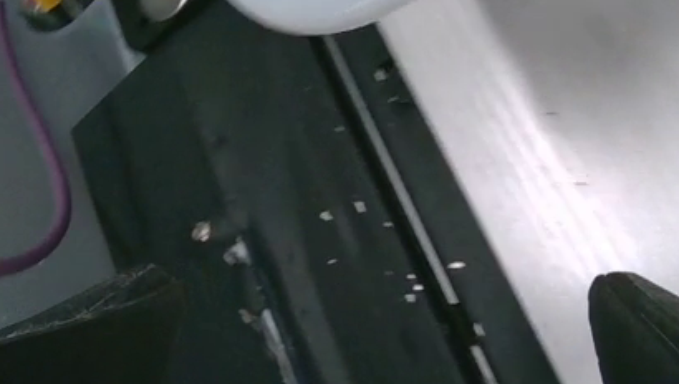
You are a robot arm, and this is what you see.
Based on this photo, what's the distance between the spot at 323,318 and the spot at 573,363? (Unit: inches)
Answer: roughly 4 in
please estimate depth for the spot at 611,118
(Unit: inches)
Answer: roughly 8 in
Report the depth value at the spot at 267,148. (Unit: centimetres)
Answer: roughly 28 cm
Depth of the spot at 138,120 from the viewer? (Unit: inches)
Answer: roughly 13 in
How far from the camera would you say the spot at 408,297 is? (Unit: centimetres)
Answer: roughly 24 cm
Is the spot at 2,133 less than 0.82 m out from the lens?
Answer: yes
